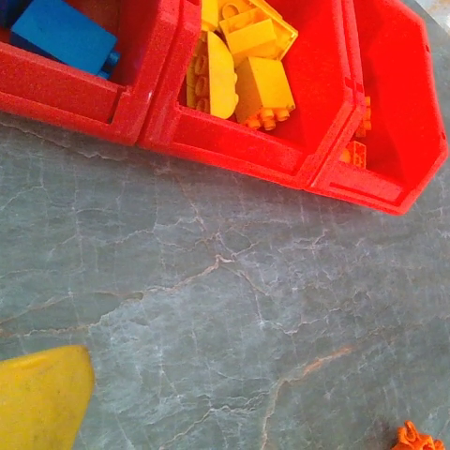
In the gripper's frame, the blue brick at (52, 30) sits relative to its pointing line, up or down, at 3 inches up.
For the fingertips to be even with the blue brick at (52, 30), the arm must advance 5 inches.
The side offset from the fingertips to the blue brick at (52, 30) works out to 4 inches left.
